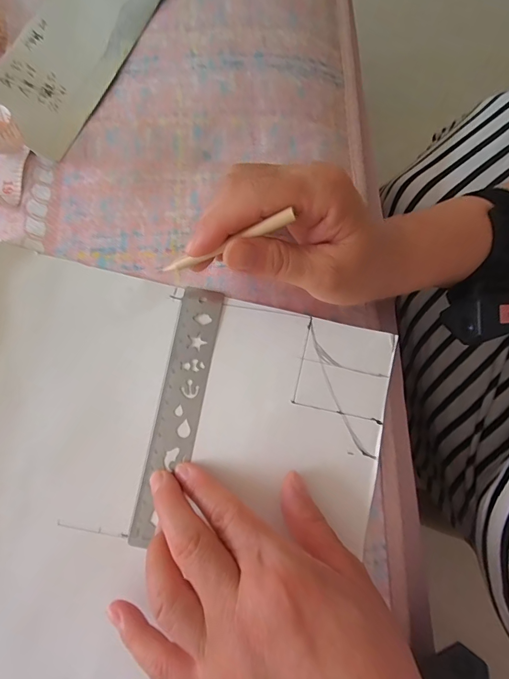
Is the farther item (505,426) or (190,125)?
(505,426)

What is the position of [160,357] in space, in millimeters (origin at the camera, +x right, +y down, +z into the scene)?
(-60, 12, 246)

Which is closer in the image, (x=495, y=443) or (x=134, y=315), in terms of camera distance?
(x=134, y=315)

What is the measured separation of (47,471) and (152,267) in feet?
0.47

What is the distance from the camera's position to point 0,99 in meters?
0.27

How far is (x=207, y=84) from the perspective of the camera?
0.925 feet

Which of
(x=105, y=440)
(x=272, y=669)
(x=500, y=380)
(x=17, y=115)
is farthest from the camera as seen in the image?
(x=500, y=380)

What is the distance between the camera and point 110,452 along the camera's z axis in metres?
0.23

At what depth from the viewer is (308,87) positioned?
289 millimetres

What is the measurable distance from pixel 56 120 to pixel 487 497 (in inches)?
15.77

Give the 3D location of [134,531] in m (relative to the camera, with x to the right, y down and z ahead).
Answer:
(-0.071, 0.113, 0.226)

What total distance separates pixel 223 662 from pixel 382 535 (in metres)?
0.12

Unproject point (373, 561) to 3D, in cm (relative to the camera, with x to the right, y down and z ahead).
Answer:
(7.2, 13.4, 23.2)

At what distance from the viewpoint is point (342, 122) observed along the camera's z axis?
29.7cm

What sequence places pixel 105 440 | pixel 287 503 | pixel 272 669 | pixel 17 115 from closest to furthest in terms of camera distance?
pixel 272 669 < pixel 287 503 < pixel 105 440 < pixel 17 115

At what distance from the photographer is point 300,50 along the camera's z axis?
0.29 m

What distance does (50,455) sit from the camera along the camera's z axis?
0.765 feet

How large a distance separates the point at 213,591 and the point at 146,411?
0.352 feet

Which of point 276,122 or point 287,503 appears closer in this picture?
point 287,503

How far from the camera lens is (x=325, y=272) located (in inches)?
7.90

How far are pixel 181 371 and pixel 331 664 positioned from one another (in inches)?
6.37

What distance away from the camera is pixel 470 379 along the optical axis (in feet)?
1.15

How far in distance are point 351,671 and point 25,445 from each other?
0.679 feet
